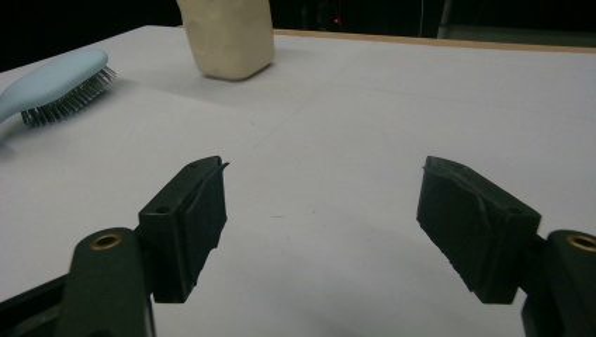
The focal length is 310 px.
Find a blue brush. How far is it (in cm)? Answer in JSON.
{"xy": [62, 84], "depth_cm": 30.6}
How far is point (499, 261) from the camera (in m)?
0.070
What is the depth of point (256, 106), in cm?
30.1
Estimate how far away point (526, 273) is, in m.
0.068
